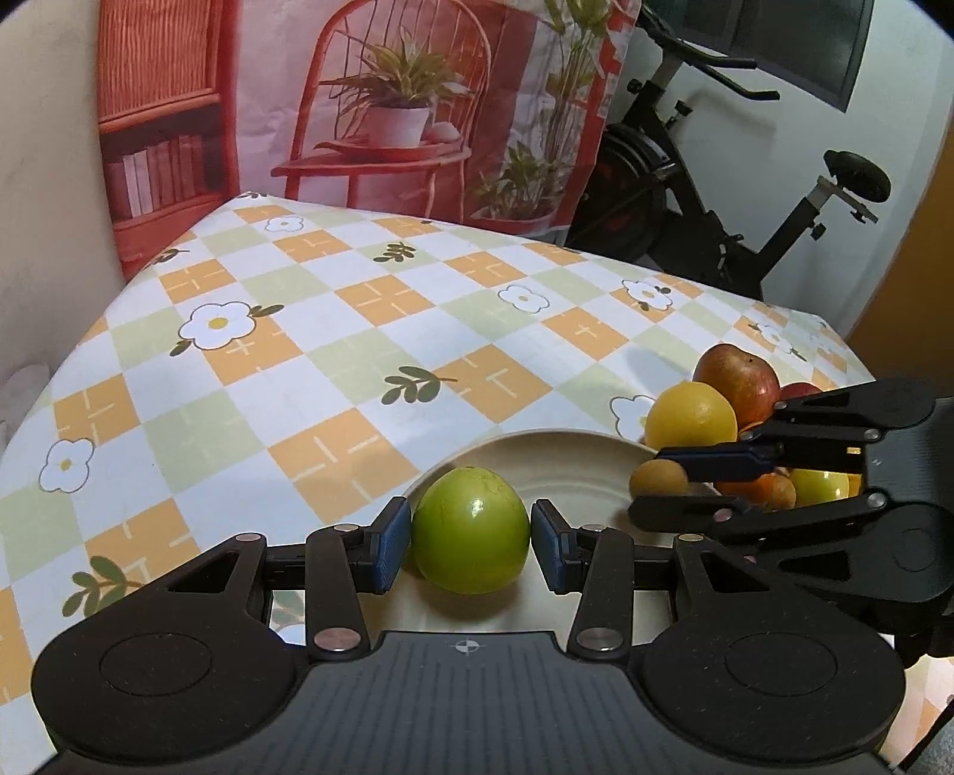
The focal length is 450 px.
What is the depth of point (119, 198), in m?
0.44
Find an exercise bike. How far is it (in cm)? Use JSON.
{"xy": [624, 219], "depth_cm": 127.7}
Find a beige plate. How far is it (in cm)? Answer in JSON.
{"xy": [578, 469], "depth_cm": 21.9}
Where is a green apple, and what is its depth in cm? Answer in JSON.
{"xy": [471, 526], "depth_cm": 14.2}
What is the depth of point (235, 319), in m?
0.27
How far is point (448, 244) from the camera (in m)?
0.41
